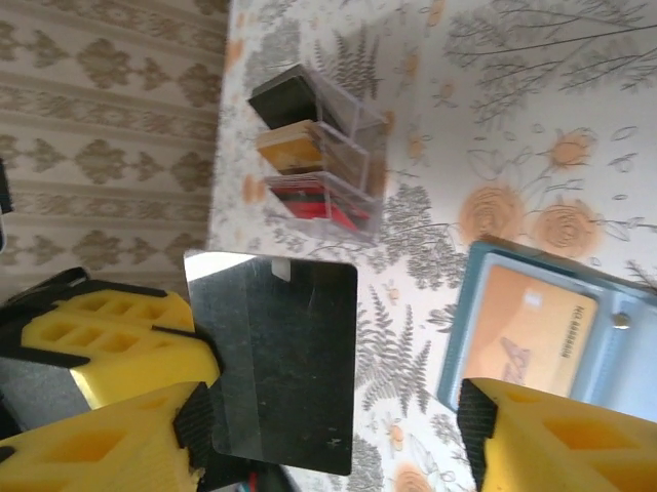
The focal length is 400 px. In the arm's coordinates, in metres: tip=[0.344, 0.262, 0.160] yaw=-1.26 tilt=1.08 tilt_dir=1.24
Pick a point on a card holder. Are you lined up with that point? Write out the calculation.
Card holder: pixel (617, 364)
Spot straight below the gripper: (605, 344)
Offset right in the picture ~ 0.005 m
Offset up in the picture ~ -0.008 m
Picture right, in the arm's axes = (cos(yaw), sin(yaw)) = (cos(-1.26), sin(-1.26)) = (0.306, -0.952)
Picture up, in the arm's axes = (-sin(yaw), cos(yaw)) = (0.952, 0.306)
Move = offset right * picture right + offset up * picture up = 0.005 * (0.306, -0.952) + (-0.008) * (0.952, 0.306) = (-0.006, -0.007) m
New position = tip + move = (0.344, 0.262) + (-0.006, -0.007) = (0.338, 0.255) m
Length of the move = sqrt((-0.006)**2 + (-0.007)**2) = 0.009 m
Lined up (within 0.02 m)? 0.009 < 0.02, so yes
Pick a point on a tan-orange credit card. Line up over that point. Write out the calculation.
Tan-orange credit card: pixel (532, 325)
Spot straight below the gripper: (605, 344)
Offset right in the picture ~ -0.030 m
Offset up in the picture ~ 0.007 m
Picture right, in the arm's axes = (cos(yaw), sin(yaw)) = (cos(-1.26), sin(-1.26)) = (0.306, -0.952)
Picture up, in the arm's axes = (-sin(yaw), cos(yaw)) = (0.952, 0.306)
Move = offset right * picture right + offset up * picture up = -0.030 * (0.306, -0.952) + 0.007 * (0.952, 0.306) = (-0.003, 0.031) m
New position = tip + move = (0.344, 0.262) + (-0.003, 0.031) = (0.341, 0.293) m
Length of the move = sqrt((-0.003)**2 + 0.031**2) = 0.031 m
Lined up before the move (within 0.02 m)? 0.031 >= 0.02, so no
